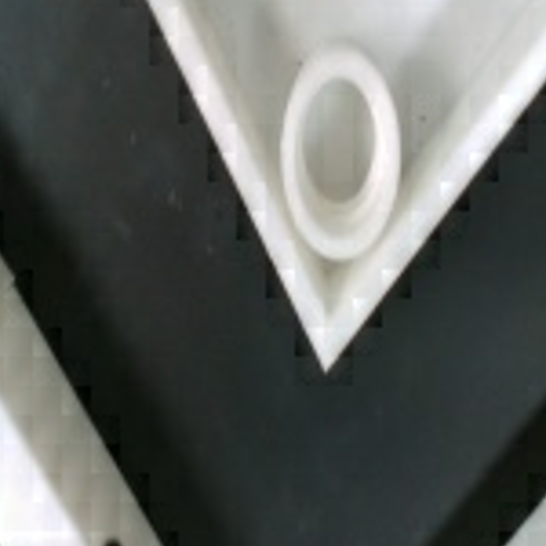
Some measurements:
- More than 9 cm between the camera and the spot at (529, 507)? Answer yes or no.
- yes
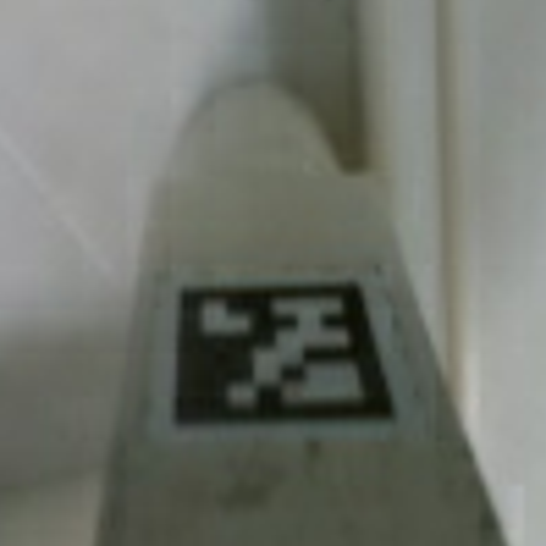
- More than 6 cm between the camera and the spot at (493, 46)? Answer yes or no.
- yes
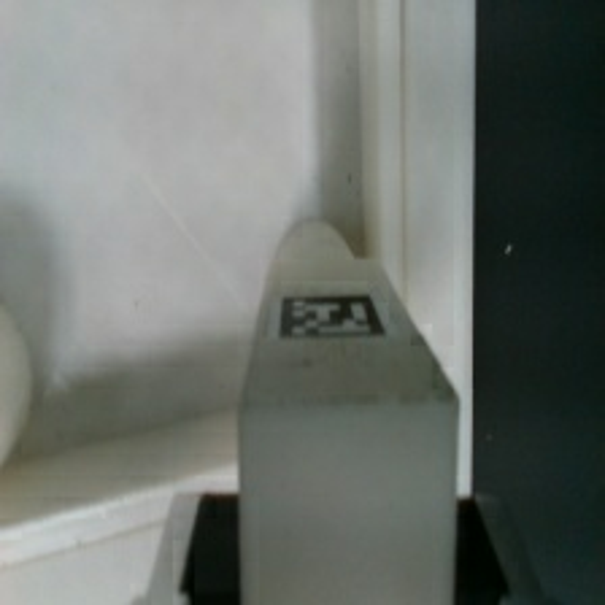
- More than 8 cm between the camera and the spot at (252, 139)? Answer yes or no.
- yes
